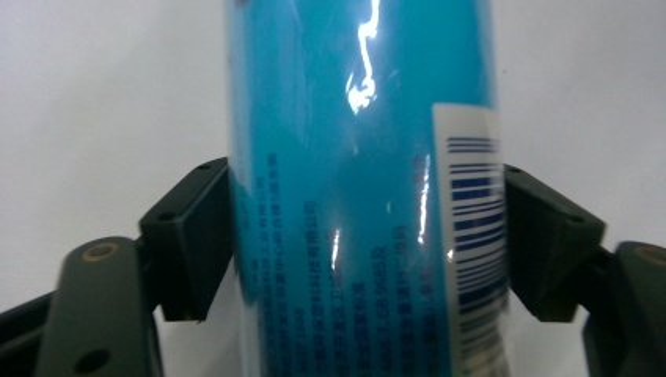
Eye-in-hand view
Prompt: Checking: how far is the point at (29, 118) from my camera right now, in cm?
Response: That's 10.6 cm.

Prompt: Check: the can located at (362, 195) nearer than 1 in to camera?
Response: no

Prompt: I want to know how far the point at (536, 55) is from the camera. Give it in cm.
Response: 11.3 cm or so.

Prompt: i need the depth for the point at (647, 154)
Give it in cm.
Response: The camera is 11.5 cm from the point at (647, 154).

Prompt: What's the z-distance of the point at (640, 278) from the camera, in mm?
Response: Roughly 60 mm.

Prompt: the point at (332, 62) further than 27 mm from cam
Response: yes

